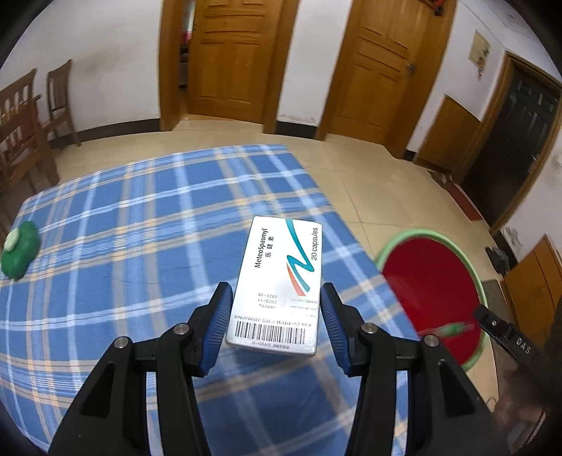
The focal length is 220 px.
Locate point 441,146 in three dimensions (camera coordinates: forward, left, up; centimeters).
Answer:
(174.7, -179.4, 94.7)

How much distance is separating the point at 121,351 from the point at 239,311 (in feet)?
0.220

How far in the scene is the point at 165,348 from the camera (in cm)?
6.2

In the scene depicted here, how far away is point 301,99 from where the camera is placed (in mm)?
1461

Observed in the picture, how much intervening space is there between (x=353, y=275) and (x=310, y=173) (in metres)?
1.234

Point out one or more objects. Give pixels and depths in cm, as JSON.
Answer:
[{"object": "white medicine box", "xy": [281, 277], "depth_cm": 12.4}, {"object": "bin", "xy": [415, 233], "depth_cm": 30.2}, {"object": "blue plaid table", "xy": [141, 228], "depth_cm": 21.2}]

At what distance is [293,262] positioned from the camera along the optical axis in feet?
0.428

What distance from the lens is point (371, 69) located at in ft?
4.581

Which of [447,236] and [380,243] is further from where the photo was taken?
[447,236]

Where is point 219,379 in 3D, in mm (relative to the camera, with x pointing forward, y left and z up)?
(133, 45, -113)

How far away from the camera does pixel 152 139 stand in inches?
55.94

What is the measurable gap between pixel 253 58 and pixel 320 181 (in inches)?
47.03

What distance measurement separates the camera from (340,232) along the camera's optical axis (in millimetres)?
254

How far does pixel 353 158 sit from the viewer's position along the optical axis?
163.4cm

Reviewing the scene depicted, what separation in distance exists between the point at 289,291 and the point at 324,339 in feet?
0.272

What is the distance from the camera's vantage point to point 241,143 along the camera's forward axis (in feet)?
4.890

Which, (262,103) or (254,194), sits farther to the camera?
(262,103)

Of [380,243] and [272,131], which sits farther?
[272,131]
